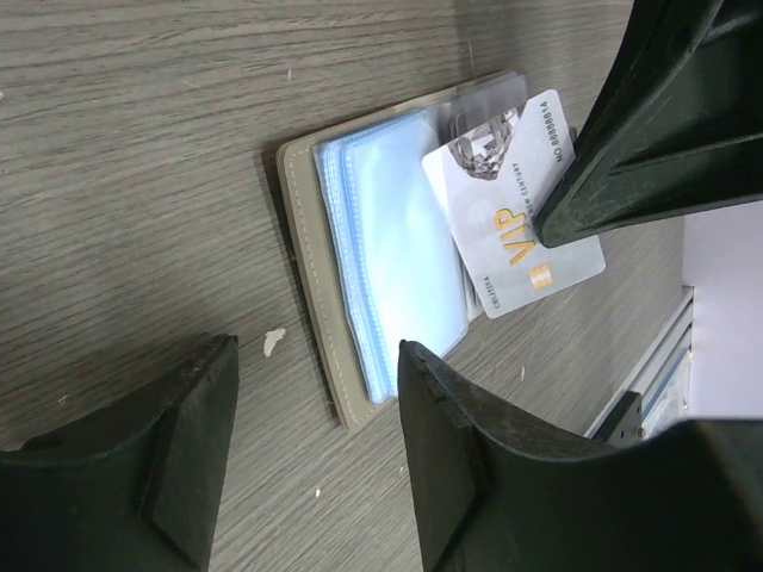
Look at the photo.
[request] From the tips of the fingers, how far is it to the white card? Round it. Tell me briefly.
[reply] About 4 in from the white card.
